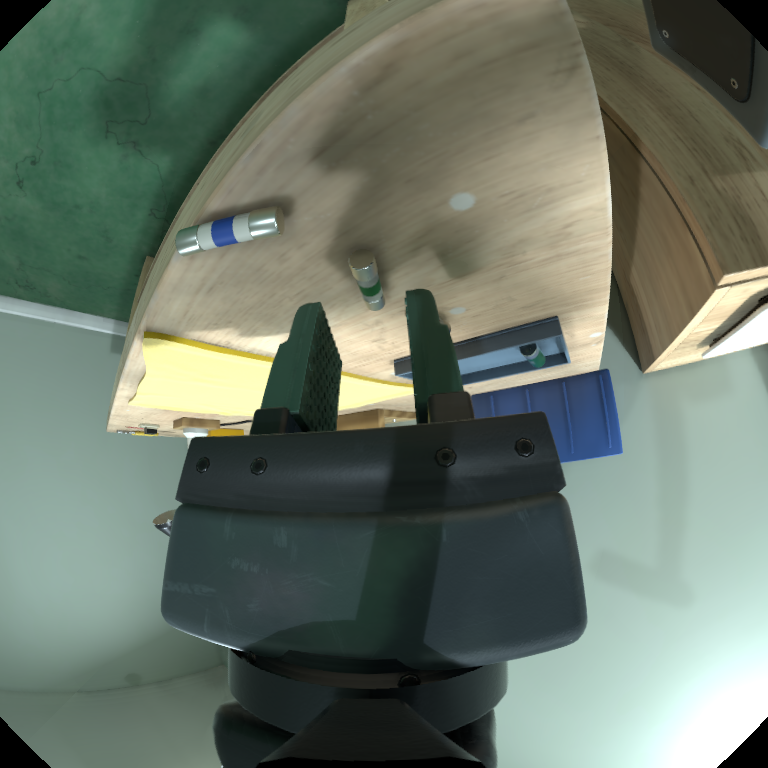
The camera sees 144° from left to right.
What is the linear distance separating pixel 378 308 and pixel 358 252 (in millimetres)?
37

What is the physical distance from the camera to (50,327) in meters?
1.09

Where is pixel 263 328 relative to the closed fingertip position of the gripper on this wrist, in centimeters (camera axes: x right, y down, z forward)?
(-6.8, -1.1, 4.8)

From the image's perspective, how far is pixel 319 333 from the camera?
109 mm

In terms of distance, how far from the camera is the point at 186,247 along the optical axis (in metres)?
0.08

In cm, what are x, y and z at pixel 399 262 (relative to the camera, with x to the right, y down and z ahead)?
(0.7, -5.2, 12.3)

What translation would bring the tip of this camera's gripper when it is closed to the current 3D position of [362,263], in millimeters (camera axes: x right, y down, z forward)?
(-2, -23, -19)

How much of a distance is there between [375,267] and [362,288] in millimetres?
14

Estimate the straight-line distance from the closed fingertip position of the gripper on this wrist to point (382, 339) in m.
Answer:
0.09

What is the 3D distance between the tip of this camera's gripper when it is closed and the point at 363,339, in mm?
83

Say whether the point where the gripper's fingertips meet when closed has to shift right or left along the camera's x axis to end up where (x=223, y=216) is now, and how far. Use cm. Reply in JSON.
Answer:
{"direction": "left", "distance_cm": 4.8}

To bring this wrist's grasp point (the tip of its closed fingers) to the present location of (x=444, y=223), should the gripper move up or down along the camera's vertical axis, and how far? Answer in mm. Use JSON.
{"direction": "up", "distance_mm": 35}

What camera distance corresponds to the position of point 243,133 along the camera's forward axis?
7.3cm

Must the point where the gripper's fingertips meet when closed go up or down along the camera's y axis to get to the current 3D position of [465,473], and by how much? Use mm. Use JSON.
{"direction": "down", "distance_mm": 41}

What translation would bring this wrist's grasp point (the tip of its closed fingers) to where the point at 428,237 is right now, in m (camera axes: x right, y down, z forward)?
(0.023, -0.033, -0.022)

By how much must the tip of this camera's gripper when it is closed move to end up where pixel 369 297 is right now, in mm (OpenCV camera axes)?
(-1, -16, 4)

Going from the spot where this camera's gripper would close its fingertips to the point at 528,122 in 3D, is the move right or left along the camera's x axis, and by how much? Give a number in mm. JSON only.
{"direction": "right", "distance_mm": 44}

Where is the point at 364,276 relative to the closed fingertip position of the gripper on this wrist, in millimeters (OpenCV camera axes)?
(-2, -19, -14)

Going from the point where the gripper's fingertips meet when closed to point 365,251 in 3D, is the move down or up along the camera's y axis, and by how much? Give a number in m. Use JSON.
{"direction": "up", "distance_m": 0.028}
